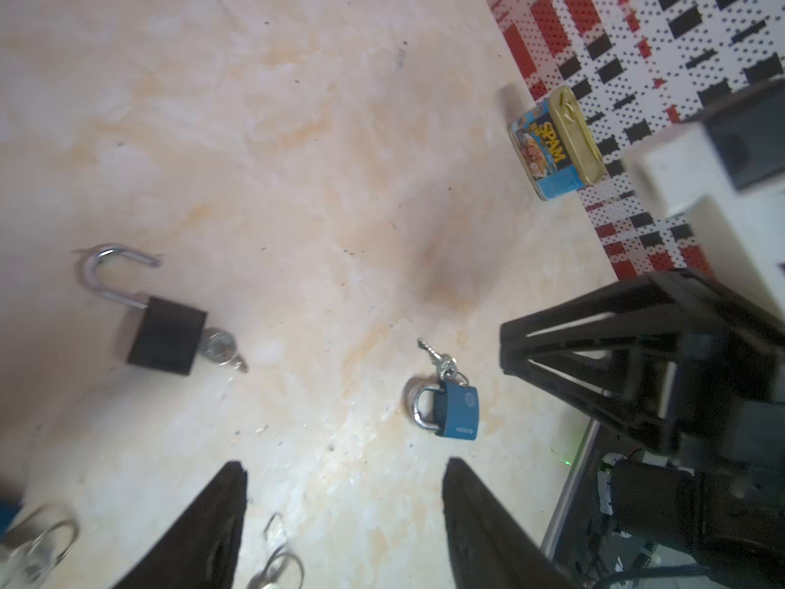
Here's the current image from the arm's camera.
If the picture loses rows of pixels from its bottom, does the small blue padlock seen at (x=453, y=422) outlast the Spam can seen at (x=551, y=136)?
Answer: no
Starting at the dark padlock seen at (x=172, y=336) in the picture, which horizontal direction leads away from the Spam can seen at (x=551, y=136), left or right?
Answer: left
If a depth image from this camera shows near things brighter, would the small blue padlock seen at (x=453, y=422) appear darker than the dark padlock seen at (x=172, y=336)?
Answer: yes
A list sorted from nearest to farthest from the camera puts the dark padlock seen at (x=172, y=336) before the Spam can seen at (x=551, y=136). Is that order wrong or correct?
Answer: correct
If the dark padlock seen at (x=172, y=336) had to be moved to sit on the centre marker, should it go left or right?
Answer: right
